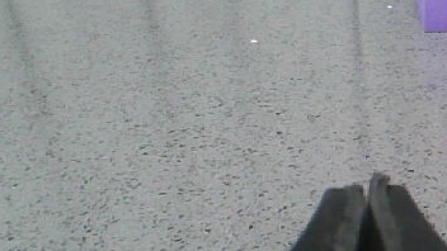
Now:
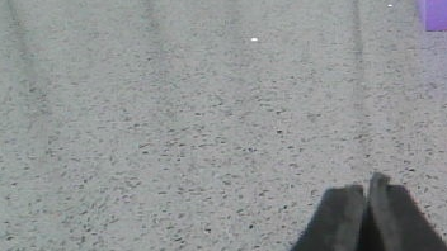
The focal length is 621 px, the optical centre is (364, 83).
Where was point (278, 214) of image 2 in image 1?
[278, 215]
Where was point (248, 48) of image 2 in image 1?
[247, 50]
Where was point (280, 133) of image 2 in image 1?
[279, 134]
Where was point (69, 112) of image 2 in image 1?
[69, 113]
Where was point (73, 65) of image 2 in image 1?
[73, 66]
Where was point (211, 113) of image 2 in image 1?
[211, 114]
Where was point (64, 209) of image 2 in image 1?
[64, 210]
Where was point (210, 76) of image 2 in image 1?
[209, 77]
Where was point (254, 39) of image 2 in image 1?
[254, 41]
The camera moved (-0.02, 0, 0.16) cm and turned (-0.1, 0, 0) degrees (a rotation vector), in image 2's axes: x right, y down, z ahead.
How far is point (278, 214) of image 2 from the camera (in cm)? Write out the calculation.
Same point in image 1: (278, 215)
Lens distortion: small
Without the rotation = (278, 215) rotated by (0.1, 0, 0) degrees = (278, 214)
Shift in x = 278 − 278 = 0 px, too small to triangulate
Estimated depth ≈ 25.9 cm
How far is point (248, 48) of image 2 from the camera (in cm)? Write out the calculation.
Same point in image 1: (247, 50)
Lens distortion: small
Without the rotation = (247, 50) rotated by (0.1, 0, 0) degrees = (247, 49)
Shift in x = 247 − 248 = -1 px, too small to triangulate
Estimated depth ≈ 44.0 cm
